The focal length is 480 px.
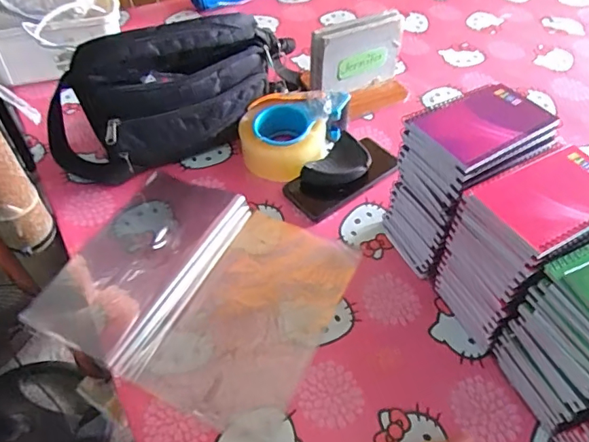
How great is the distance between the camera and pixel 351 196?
0.65 m

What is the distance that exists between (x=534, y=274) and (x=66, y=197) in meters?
0.58

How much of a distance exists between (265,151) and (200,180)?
10.4cm

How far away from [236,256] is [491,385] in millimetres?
319

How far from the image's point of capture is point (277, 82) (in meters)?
0.79

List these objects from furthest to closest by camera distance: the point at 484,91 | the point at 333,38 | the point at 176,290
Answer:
the point at 333,38 → the point at 176,290 → the point at 484,91

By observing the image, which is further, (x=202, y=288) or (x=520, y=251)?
(x=202, y=288)

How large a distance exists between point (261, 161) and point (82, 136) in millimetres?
313

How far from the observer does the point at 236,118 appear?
0.70m

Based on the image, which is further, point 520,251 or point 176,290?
point 176,290

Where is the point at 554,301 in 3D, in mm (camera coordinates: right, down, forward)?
(208, 64, 381)

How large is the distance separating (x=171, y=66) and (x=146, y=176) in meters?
0.16

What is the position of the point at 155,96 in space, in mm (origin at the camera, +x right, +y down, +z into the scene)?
(-172, -156, 608)

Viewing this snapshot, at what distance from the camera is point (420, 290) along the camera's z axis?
564 mm

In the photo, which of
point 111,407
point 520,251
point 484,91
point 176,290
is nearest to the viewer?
point 520,251

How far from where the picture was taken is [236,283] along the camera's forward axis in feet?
1.88

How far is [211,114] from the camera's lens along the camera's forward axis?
643 millimetres

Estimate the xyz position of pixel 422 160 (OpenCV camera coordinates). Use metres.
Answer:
(0.135, -0.064, 0.506)

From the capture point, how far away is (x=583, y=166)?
1.451 feet

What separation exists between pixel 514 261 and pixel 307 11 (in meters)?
0.78

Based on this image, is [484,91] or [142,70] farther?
[142,70]

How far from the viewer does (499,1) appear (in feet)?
3.31

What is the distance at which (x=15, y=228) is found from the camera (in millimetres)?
580
